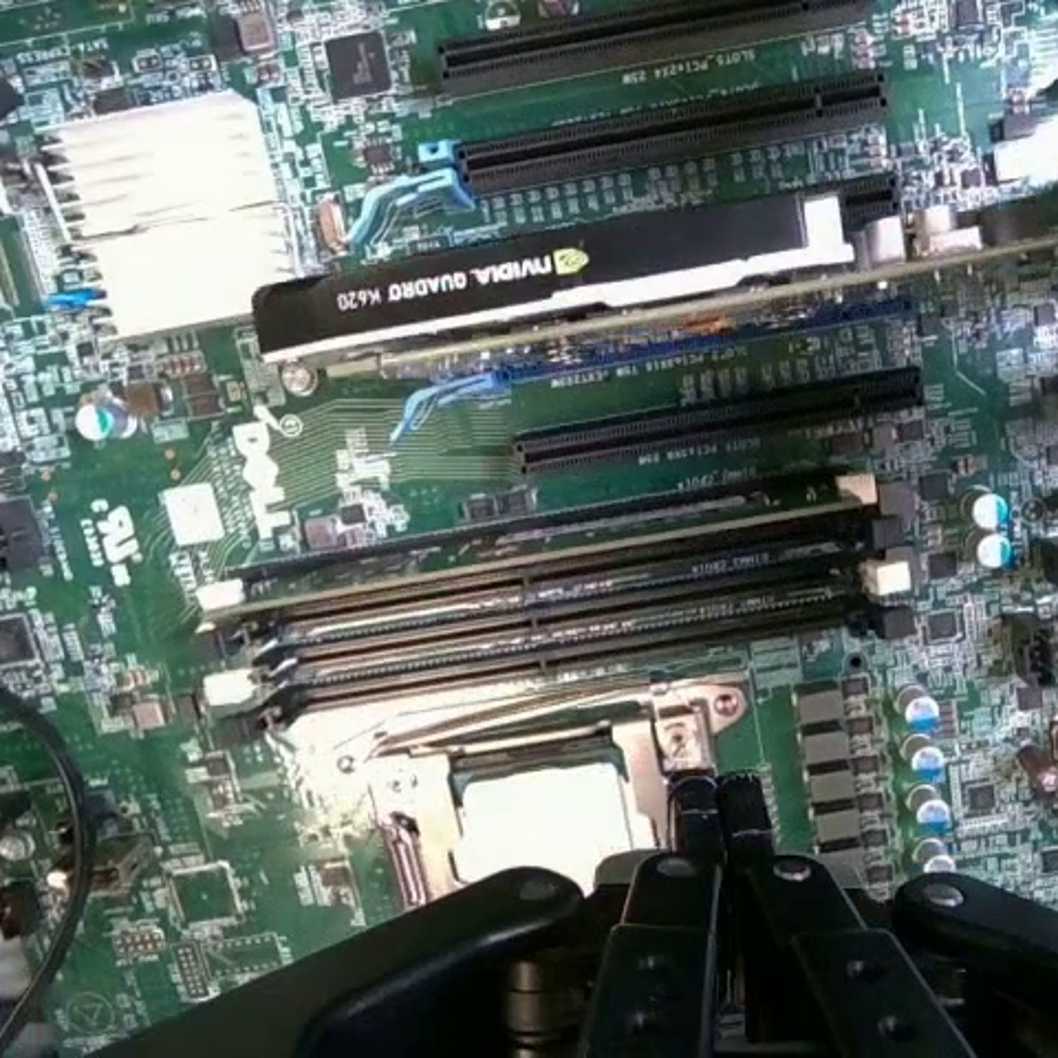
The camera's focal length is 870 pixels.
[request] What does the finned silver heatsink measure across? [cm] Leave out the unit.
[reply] 4.6
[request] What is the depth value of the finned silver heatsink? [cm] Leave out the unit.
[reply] 17.9
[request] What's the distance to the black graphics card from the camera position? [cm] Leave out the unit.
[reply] 12.3
